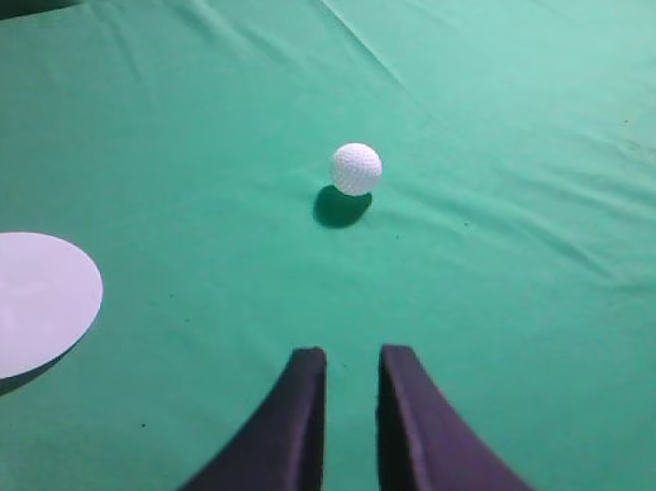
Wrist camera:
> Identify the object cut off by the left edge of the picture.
It is a flat white plate, only partly in view.
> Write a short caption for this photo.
Gripper above a green cloth with a ball and plate
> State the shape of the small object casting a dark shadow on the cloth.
Round, like a sphere
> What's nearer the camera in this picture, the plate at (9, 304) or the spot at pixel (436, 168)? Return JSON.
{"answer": "plate at (9, 304)"}
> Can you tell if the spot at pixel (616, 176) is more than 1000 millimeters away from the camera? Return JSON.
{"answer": false}
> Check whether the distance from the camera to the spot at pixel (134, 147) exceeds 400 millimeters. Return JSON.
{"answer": true}
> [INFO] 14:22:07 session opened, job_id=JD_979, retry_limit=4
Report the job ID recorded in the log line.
The job ID in the log line is JD_979.
